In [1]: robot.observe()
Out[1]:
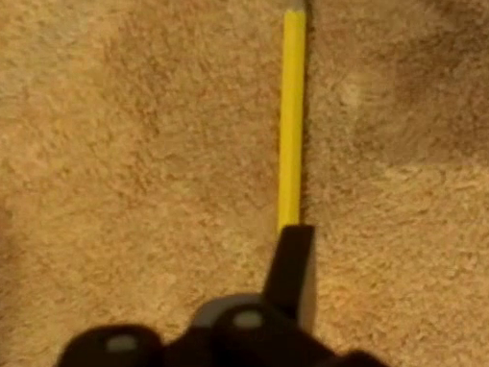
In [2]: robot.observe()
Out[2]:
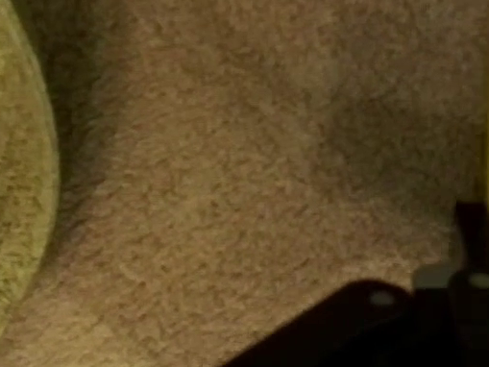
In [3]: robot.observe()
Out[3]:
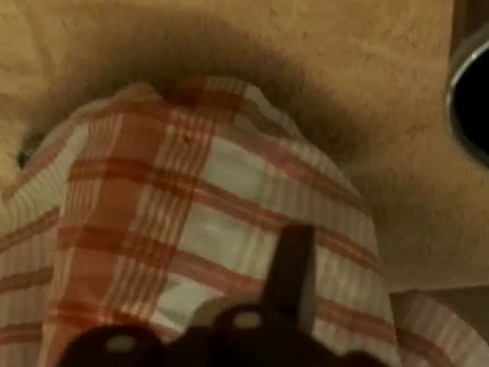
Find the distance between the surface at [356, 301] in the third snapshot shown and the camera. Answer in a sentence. From where the picture was taken, the surface at [356, 301] in the third snapshot shown is about 11.9 inches away.
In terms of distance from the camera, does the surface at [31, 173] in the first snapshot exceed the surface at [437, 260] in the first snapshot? yes
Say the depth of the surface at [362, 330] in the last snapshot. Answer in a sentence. The surface at [362, 330] in the last snapshot lies at roughly 11.7 inches from the camera.
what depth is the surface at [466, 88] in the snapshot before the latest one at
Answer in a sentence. The distance from the camera to the surface at [466, 88] in the snapshot before the latest one is 6.4 inches.
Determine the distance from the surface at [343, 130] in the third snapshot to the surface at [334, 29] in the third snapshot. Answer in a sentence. Measured in 3D, the distance from the surface at [343, 130] in the third snapshot to the surface at [334, 29] in the third snapshot is 2.6 inches.
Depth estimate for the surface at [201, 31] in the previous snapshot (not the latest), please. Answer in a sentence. The surface at [201, 31] in the previous snapshot (not the latest) appears at a camera distance of 6.8 inches.
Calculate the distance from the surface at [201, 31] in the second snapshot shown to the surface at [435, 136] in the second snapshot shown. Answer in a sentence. The distance from the surface at [201, 31] in the second snapshot shown to the surface at [435, 136] in the second snapshot shown is 2.4 inches.
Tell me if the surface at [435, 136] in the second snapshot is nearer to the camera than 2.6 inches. no
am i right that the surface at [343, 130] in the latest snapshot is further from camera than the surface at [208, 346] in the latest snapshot yes
